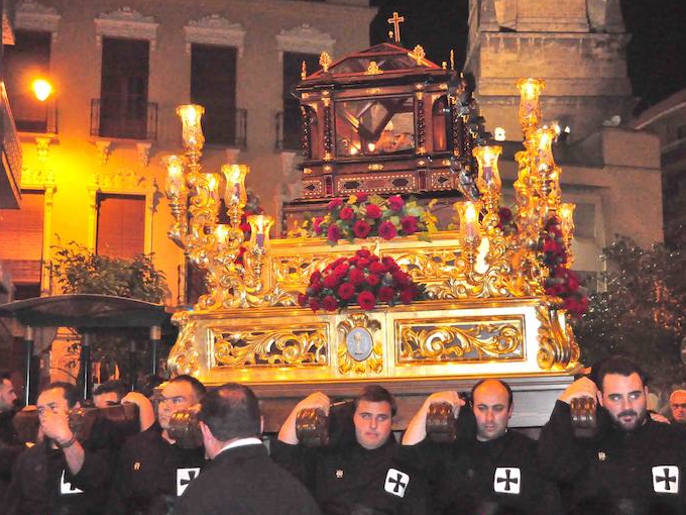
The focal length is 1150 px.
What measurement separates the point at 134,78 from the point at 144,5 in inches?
66.7

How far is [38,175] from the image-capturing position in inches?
954

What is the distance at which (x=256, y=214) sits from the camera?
10.1 m

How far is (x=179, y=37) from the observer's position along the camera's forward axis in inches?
1000

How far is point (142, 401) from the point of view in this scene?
7.47m

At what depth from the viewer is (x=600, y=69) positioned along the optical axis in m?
47.4

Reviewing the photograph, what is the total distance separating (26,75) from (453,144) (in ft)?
52.5

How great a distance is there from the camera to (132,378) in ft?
44.3

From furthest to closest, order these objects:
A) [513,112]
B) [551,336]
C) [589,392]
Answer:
1. [513,112]
2. [551,336]
3. [589,392]

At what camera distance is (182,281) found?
2444 centimetres

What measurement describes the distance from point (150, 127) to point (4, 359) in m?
5.74

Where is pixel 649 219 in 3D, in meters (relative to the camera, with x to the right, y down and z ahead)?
(9.69, -1.20, 36.24)

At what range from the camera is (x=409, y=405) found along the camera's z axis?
8938 mm

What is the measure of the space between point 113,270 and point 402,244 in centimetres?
1312

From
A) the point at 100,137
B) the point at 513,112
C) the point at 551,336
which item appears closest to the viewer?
the point at 551,336

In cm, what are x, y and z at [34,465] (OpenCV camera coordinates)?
(-186, 125, 699)

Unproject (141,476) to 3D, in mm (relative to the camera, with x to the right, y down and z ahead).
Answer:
(-1183, 1284, 6792)

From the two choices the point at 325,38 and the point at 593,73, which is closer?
the point at 325,38

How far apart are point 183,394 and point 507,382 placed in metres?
3.00

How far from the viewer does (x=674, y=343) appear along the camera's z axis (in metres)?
28.8

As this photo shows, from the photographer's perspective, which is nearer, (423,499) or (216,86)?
(423,499)

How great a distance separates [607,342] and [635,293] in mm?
1497
